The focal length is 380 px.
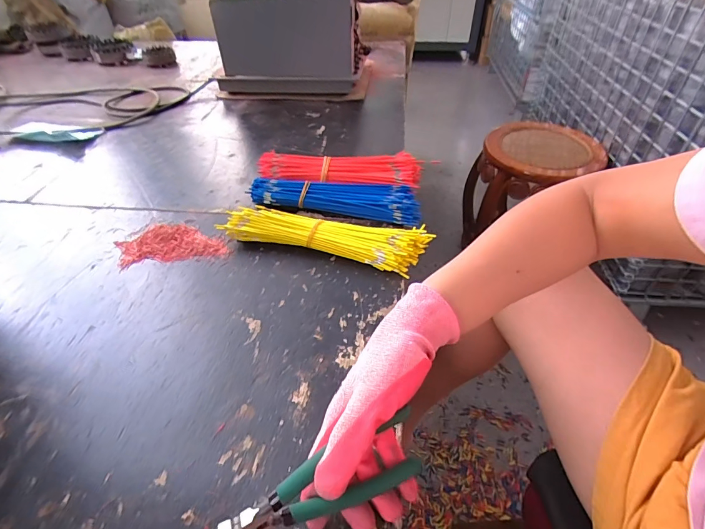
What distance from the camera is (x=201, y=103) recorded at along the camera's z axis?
88.0 centimetres

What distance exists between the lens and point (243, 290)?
0.458 meters

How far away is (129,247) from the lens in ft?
1.682

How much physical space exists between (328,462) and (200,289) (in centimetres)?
31.0

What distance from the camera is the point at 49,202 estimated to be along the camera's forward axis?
0.601 meters

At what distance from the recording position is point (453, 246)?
1347mm

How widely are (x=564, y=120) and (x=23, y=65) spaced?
1659 millimetres

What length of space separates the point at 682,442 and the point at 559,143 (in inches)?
35.73

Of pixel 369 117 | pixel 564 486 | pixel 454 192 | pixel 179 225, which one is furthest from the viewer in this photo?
pixel 454 192

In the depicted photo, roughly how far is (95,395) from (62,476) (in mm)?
72

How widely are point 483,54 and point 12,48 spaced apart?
2387 mm

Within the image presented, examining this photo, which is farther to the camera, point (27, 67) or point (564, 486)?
point (27, 67)

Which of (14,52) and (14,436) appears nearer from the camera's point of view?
(14,436)

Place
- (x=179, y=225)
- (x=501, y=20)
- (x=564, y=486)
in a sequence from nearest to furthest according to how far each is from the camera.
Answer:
(x=564, y=486)
(x=179, y=225)
(x=501, y=20)

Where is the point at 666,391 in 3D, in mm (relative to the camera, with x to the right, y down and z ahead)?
(312, 126, 378)

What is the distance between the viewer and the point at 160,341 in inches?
16.17

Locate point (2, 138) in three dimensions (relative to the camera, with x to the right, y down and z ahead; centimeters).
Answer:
(-68.2, -24.6, 74.2)

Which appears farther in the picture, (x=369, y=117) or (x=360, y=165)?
(x=369, y=117)

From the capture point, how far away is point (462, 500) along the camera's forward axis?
77.9 centimetres

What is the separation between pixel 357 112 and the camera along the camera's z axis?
81.1 centimetres

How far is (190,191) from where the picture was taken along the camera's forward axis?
2.000 feet

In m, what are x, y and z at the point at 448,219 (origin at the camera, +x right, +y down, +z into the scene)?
(0.359, -0.169, 1.430)

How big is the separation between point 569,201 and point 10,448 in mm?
527
